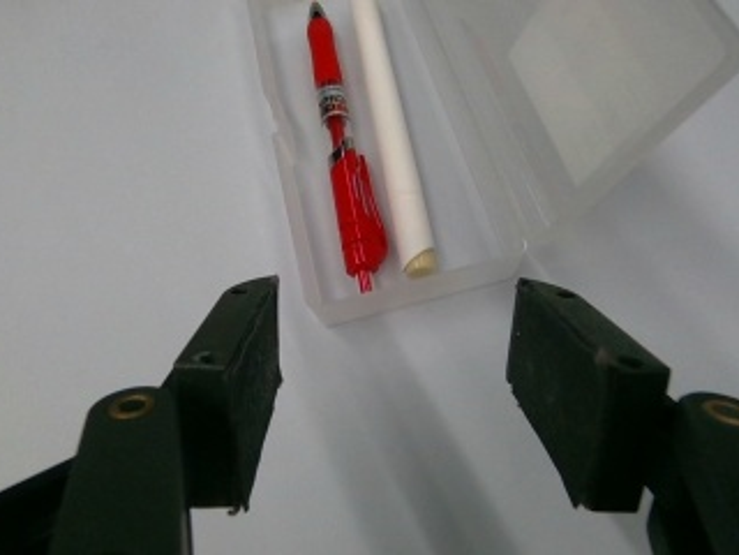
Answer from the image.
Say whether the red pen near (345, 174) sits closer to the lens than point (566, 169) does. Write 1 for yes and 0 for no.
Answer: 0
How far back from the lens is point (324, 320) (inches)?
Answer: About 6.9 inches from the camera.
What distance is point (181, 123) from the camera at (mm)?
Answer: About 220 millimeters from the camera.
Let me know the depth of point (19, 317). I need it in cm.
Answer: 19.0 centimeters.
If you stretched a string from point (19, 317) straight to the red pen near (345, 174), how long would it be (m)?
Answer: The distance is about 0.139 meters.
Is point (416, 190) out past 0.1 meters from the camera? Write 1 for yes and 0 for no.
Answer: 1
